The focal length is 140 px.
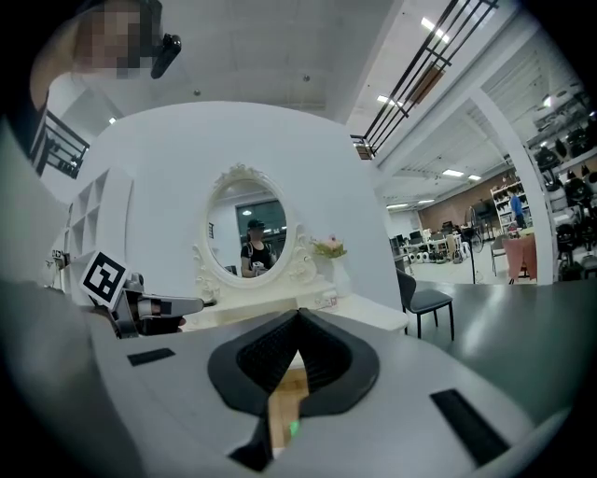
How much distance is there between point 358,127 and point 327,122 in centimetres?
378.4

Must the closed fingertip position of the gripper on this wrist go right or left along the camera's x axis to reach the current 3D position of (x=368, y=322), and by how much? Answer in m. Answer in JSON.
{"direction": "right", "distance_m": 0.216}

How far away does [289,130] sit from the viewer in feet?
2.88

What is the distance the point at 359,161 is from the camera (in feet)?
3.06

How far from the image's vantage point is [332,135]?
0.94m

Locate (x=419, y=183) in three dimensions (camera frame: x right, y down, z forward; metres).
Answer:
(3.466, -1.666, 3.189)

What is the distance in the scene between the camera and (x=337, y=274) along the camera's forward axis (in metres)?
0.68

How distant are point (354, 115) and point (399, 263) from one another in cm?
463.6

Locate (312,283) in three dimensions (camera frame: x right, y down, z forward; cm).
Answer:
(6.8, 21.2, 68.8)

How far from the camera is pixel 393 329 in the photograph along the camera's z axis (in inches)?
11.94

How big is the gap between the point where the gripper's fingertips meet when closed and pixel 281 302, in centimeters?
54.8

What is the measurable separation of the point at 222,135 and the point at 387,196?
4.71 meters

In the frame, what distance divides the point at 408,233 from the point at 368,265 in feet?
16.45

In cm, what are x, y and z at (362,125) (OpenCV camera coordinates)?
(192.7, -353.0, 339.3)

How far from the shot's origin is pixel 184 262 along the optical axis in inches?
25.18

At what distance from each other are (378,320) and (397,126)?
349.8cm

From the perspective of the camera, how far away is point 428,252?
3703 millimetres

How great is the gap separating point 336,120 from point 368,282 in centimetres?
471.6

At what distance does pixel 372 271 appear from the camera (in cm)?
77.5

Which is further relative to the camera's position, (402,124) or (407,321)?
(402,124)

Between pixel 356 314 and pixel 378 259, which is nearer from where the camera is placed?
pixel 356 314

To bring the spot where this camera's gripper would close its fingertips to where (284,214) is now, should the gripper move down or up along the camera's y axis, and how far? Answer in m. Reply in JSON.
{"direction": "up", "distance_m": 0.201}

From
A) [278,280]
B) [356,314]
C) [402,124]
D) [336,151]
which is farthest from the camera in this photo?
[402,124]

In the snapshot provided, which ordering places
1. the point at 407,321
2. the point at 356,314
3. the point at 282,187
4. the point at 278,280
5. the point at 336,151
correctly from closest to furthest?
the point at 407,321 → the point at 356,314 → the point at 278,280 → the point at 282,187 → the point at 336,151

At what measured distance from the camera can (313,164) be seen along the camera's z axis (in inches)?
33.20

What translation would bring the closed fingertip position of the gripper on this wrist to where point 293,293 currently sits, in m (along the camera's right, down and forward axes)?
(-0.019, 0.180, 0.497)

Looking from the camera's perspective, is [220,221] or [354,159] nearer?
[220,221]
